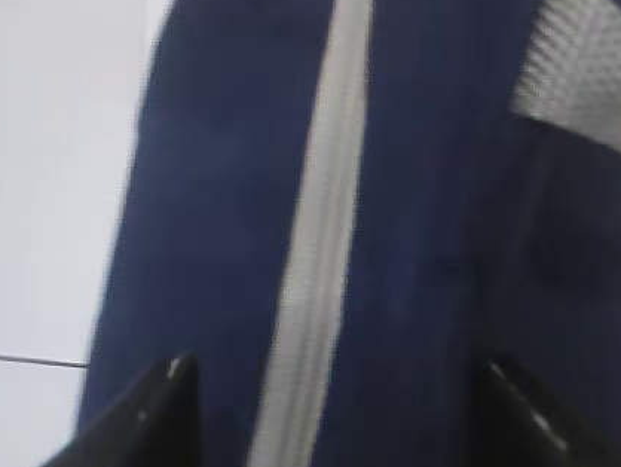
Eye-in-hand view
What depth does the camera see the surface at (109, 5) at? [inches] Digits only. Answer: 23.6
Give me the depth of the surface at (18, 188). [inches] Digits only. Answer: 20.7
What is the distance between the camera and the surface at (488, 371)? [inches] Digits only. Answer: 4.3
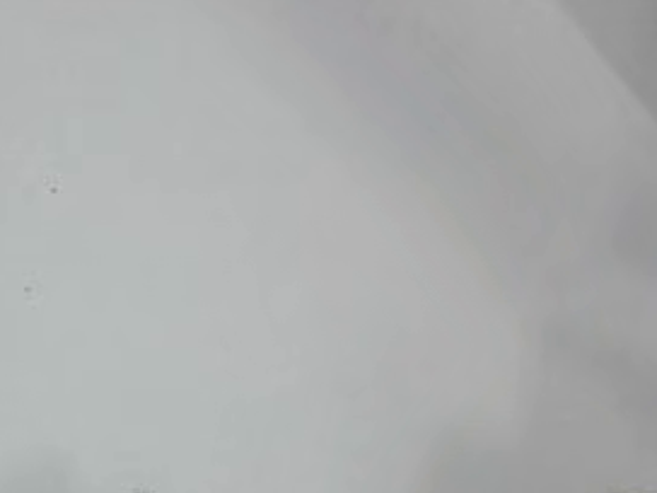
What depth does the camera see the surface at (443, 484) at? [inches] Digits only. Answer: 14.5
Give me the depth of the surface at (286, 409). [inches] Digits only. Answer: 15.2
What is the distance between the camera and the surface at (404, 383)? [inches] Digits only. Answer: 15.4
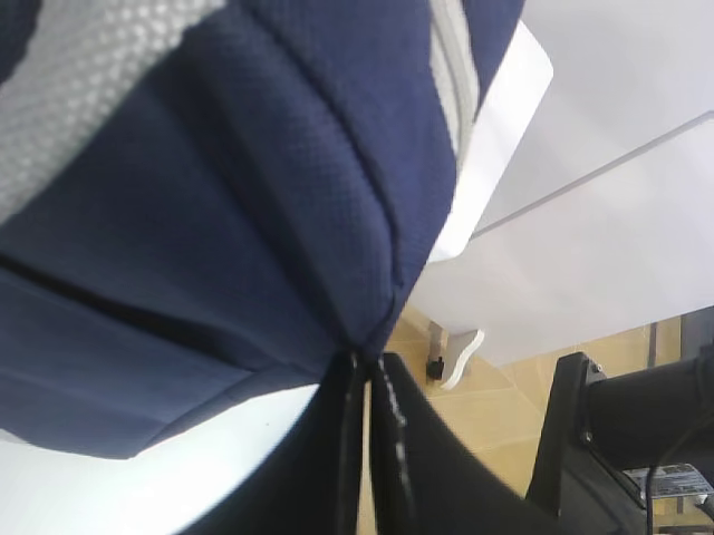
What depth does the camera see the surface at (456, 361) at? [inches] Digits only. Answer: 54.3
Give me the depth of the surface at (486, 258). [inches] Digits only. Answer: 47.0
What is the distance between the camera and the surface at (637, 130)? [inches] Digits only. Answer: 34.6
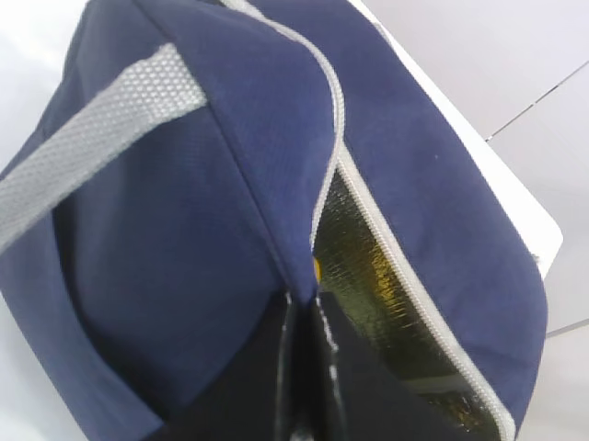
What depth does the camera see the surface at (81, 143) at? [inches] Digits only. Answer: 4.0
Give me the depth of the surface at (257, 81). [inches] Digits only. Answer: 4.2
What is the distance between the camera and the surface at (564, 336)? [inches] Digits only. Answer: 39.2
